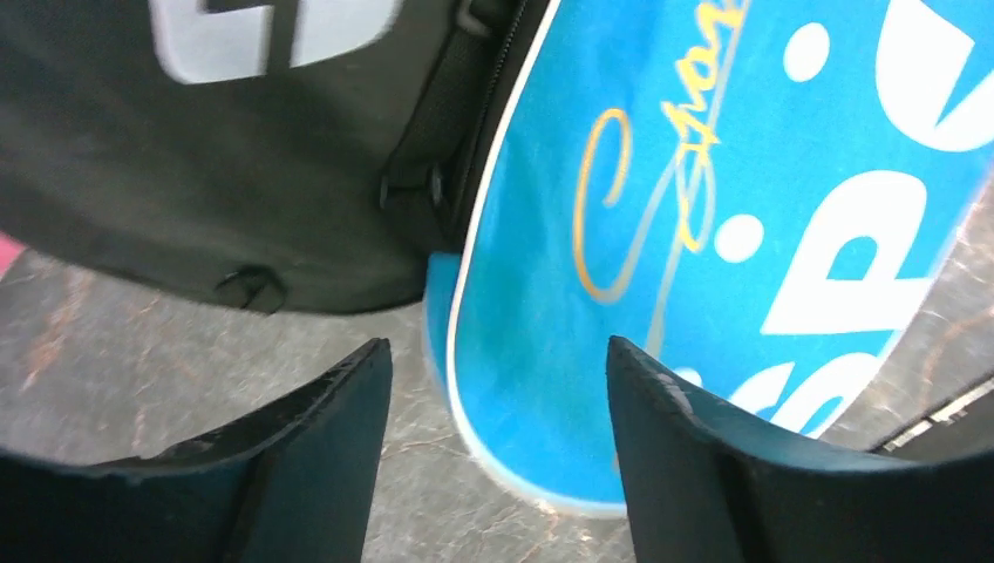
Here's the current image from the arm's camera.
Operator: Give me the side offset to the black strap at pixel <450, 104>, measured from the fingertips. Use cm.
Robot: Left: 1.7cm.
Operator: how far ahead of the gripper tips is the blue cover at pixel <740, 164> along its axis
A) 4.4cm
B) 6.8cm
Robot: B
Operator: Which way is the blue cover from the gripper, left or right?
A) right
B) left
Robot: A
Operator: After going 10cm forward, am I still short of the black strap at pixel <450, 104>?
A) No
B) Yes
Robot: A
